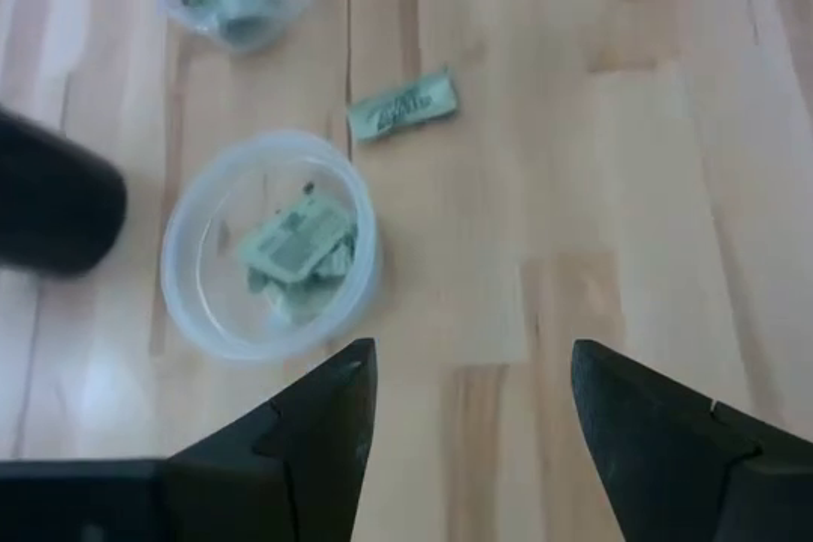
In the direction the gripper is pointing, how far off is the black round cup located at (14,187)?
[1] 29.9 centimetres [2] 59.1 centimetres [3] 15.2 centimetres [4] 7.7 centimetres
3
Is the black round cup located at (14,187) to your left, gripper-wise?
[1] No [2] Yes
2
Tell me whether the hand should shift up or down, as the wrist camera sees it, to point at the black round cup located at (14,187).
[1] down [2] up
2
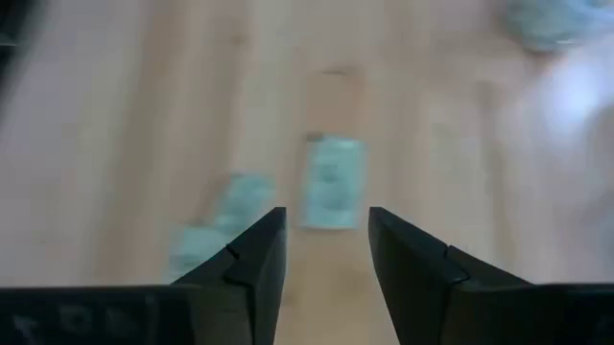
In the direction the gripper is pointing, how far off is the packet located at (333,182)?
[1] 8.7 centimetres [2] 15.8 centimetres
1
